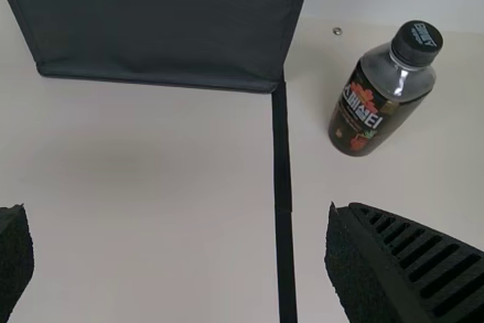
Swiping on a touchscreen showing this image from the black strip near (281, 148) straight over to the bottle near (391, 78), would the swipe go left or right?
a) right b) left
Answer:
a)
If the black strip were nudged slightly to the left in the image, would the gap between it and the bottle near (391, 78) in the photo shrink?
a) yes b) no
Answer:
b)
